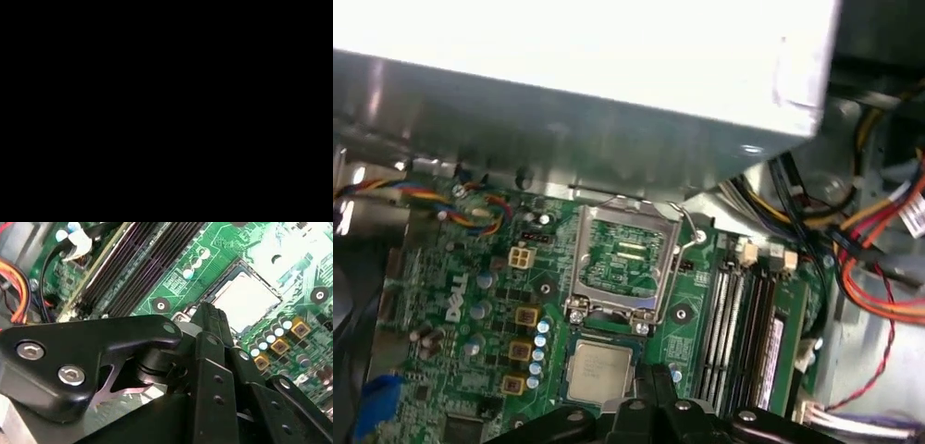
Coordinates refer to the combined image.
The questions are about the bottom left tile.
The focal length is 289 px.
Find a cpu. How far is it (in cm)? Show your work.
Position in the image: (246, 301)
Opposite edges: (227, 282), (259, 319)
Apparent span = sqrt((259 - 227)^2 + (319 - 282)^2) = 49 px
Actual span: about 3.4 cm
Depth = focal length * actual span / apparent span = 289 * 3.4 / 49 = 20.1 cm
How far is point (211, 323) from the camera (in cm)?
14.1
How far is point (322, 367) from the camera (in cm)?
22.1
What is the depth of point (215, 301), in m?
0.19
